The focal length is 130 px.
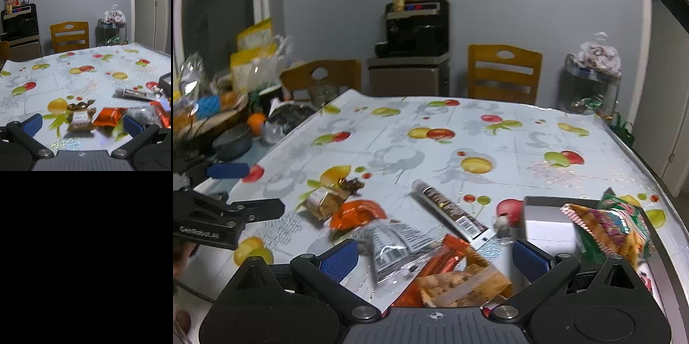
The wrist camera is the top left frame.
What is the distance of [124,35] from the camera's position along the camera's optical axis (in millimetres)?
1499

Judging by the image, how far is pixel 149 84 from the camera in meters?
0.386

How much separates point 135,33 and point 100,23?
1.611 meters

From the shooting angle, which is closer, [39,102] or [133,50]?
[39,102]

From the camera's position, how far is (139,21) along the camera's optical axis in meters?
2.408

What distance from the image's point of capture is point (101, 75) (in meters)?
0.457

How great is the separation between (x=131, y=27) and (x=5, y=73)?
5.889 ft

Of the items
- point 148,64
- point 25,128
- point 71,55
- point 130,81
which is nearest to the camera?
point 25,128

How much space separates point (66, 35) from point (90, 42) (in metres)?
0.352

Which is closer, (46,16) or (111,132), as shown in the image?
(111,132)

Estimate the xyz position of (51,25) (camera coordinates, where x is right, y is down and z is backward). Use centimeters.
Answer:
(-35.3, -63.6, -122.5)

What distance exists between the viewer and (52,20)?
1.316 metres

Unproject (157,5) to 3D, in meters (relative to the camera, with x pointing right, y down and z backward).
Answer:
(1.440, -1.561, -1.855)

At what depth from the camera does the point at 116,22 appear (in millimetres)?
1330

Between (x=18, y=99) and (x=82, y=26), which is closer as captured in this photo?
(x=18, y=99)

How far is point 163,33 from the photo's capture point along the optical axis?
1.989 meters

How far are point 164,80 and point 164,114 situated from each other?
16.5cm

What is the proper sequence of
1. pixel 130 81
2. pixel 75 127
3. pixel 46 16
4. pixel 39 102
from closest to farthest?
pixel 75 127 → pixel 39 102 → pixel 130 81 → pixel 46 16

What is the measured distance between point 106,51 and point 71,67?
0.885 feet

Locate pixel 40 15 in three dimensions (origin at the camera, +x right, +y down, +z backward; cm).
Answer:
(-50.8, -79.9, -123.6)

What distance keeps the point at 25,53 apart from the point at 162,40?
239.3 cm

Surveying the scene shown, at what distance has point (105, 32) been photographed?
55.85 inches

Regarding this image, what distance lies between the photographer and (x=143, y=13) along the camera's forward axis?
2.220m
